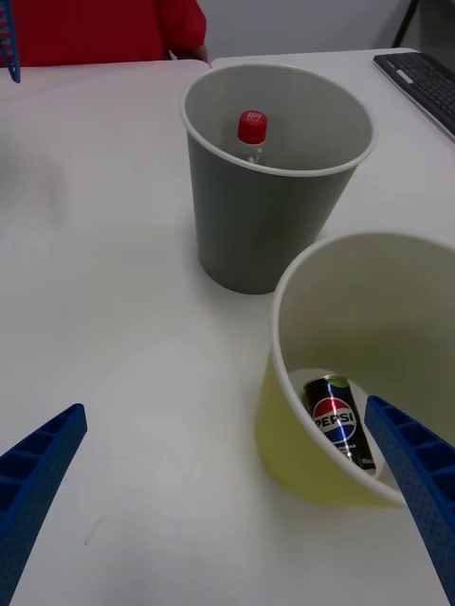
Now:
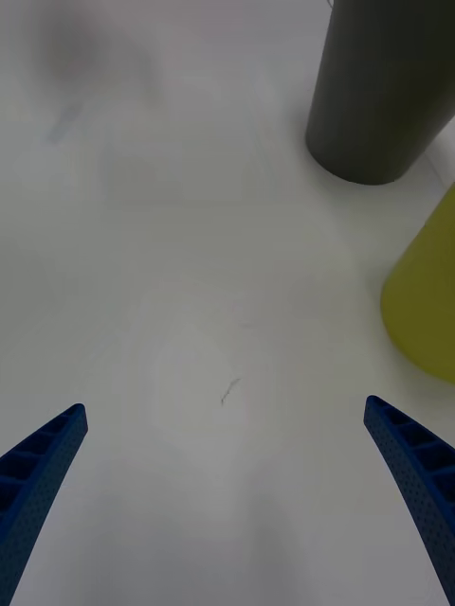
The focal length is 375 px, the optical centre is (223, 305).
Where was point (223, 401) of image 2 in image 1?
[86, 540]
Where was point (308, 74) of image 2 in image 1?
hidden
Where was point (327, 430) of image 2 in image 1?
[187, 565]
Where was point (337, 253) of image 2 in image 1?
[216, 370]
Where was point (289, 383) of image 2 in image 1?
[154, 516]
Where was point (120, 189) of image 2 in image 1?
[12, 318]
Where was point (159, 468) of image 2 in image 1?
out of view
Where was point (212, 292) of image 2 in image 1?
[89, 421]
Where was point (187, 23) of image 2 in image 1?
[98, 140]
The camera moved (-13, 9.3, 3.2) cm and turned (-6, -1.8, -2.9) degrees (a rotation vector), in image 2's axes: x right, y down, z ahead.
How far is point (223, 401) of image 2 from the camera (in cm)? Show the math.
In image 1: (86, 540)
Lens distortion: too large to triangulate
Estimated depth ≈ 34.8 cm
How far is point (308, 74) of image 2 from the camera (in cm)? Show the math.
In image 1: hidden, so can't triangulate
Estimated depth ≈ 58.7 cm
